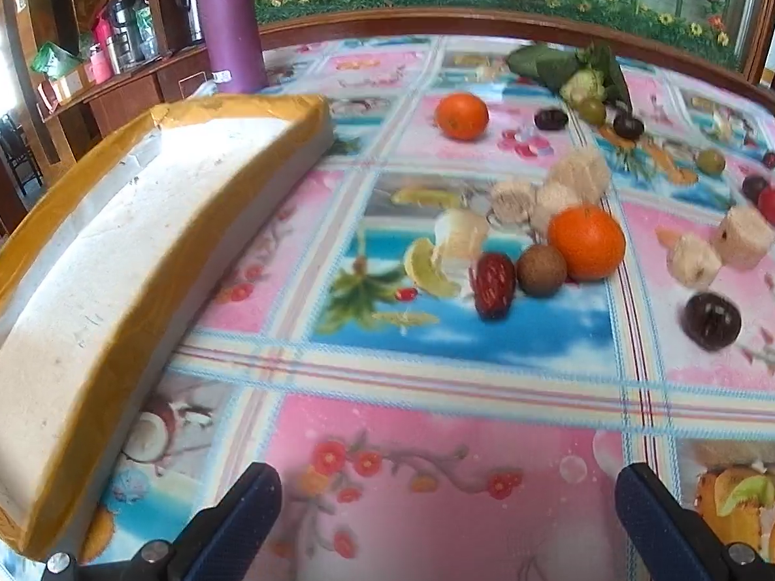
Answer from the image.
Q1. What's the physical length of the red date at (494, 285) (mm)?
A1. My estimate is 28mm.

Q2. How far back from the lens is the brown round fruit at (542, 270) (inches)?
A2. It's roughly 6.1in from the lens.

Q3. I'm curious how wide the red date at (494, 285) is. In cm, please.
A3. Looks like 1.7cm.

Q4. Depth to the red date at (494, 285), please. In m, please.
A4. It's 0.150m away.

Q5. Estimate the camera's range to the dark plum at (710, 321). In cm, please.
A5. Close to 14.4cm.

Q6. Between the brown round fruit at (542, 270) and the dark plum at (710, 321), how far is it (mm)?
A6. Close to 77mm.

